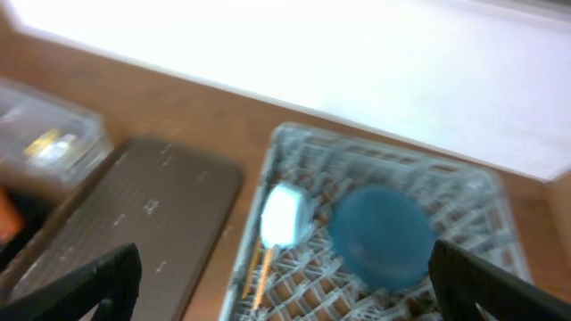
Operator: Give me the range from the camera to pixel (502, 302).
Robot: 0.066 m
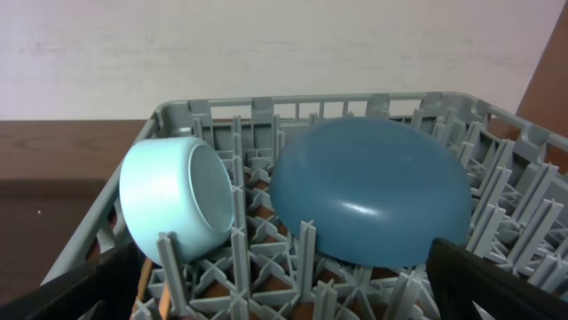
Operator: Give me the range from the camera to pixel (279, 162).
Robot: 0.291 m
